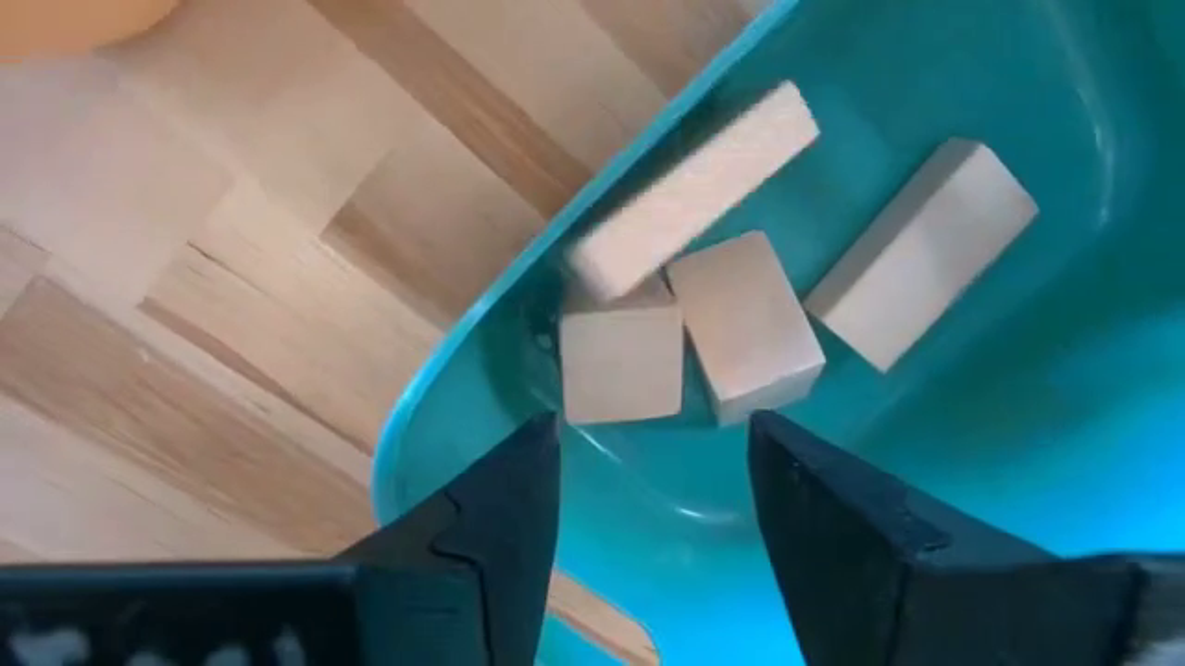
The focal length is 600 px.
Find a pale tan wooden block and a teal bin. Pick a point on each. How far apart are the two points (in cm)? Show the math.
Pale tan wooden block: pixel (760, 350), depth ≈ 15.6 cm
Teal bin: pixel (1022, 417), depth ≈ 16.8 cm
Difference across the image ≈ 8.0 cm
Depth difference = 16.8 - 15.6 = 1.2 cm
Distance = √(difference across the image² + depth difference²) = √(8.0² + 1.2²) = 8.1 cm
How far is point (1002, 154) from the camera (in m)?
0.167
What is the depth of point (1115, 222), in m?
0.174
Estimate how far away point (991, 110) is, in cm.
16.2
